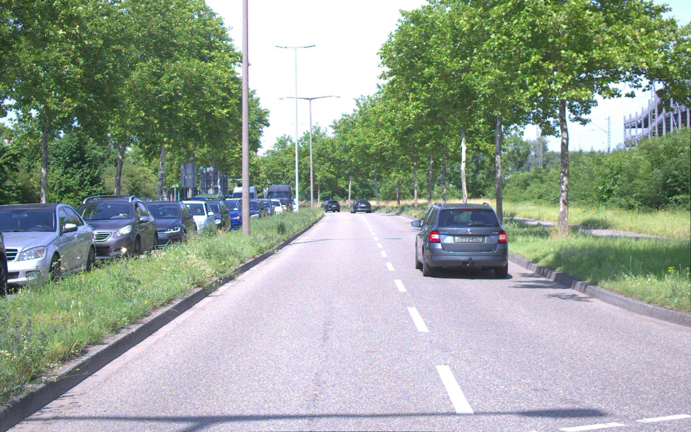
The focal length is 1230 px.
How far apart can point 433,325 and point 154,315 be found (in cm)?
320

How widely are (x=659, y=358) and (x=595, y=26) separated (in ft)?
71.0

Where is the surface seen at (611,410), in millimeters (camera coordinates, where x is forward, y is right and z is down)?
(8676, 1886, 1388)

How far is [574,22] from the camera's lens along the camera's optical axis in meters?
31.2

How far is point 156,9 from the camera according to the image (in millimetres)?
62725

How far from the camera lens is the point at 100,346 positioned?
1076 centimetres

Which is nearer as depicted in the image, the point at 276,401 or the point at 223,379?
the point at 276,401

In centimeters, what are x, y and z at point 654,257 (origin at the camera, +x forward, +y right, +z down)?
(2383, 601, 88)

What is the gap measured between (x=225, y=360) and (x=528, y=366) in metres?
2.69

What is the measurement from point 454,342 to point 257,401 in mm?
4246

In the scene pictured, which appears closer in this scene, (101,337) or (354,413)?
(354,413)

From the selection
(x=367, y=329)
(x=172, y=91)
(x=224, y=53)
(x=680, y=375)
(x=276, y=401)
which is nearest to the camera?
(x=276, y=401)

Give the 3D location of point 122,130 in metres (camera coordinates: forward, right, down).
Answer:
(60.18, -10.79, -3.95)

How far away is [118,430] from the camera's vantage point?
7.64 m

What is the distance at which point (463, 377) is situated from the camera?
10.1 m

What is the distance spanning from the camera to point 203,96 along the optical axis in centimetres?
6337

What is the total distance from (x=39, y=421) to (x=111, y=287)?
271 inches

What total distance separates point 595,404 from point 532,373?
1.52 metres

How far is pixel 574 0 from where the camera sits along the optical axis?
35013 mm

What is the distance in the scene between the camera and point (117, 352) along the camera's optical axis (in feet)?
36.2

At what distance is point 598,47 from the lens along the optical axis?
32.5m

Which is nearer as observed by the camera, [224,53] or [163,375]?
[163,375]

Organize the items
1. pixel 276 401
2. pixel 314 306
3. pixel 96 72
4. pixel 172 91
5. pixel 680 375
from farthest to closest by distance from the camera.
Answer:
pixel 172 91, pixel 96 72, pixel 314 306, pixel 680 375, pixel 276 401
